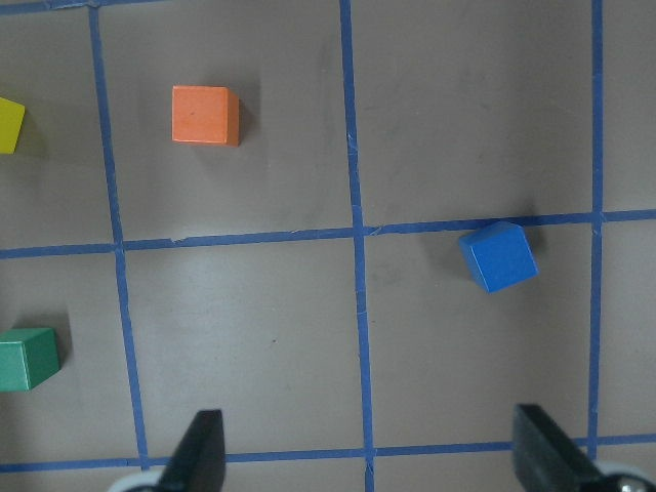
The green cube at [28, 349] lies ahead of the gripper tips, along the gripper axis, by 29 cm.
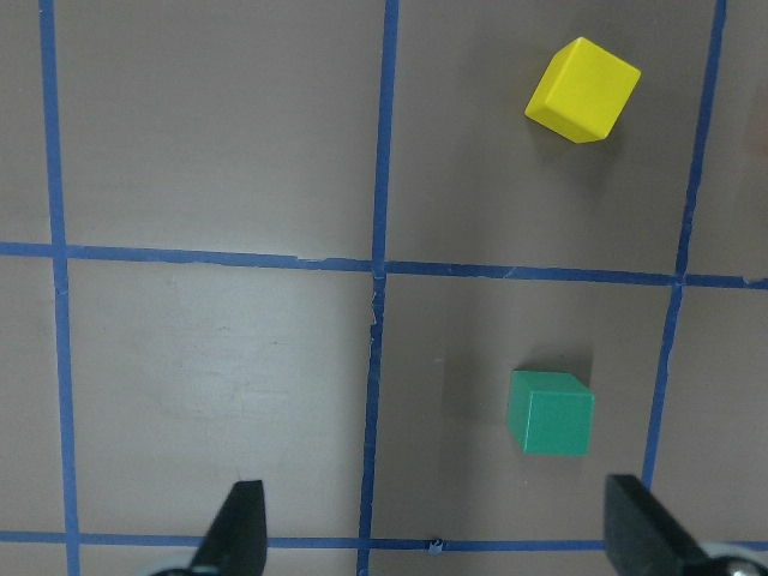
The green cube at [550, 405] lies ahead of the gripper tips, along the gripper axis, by 24 cm.
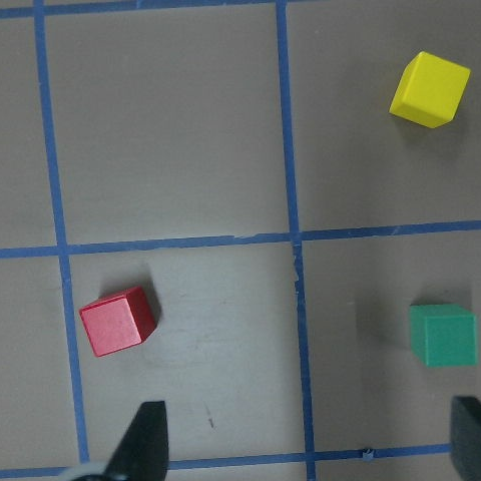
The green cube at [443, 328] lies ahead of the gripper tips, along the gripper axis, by 27 cm.
